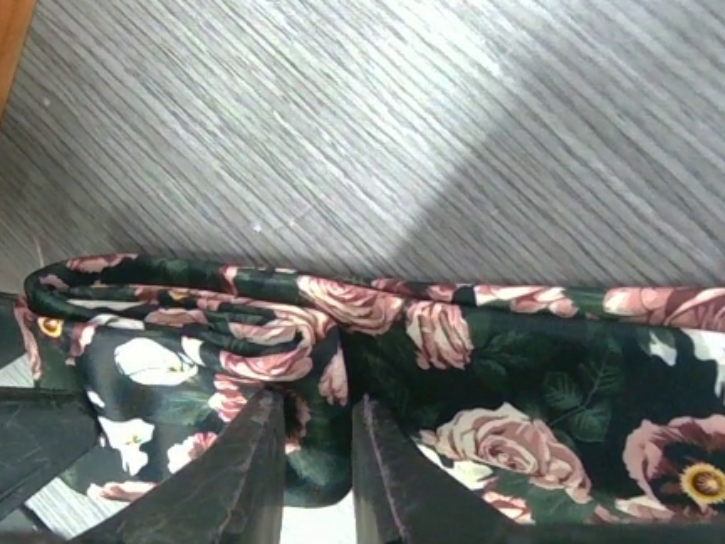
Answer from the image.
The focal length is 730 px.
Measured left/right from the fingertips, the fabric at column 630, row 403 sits 4.9 centimeters right.
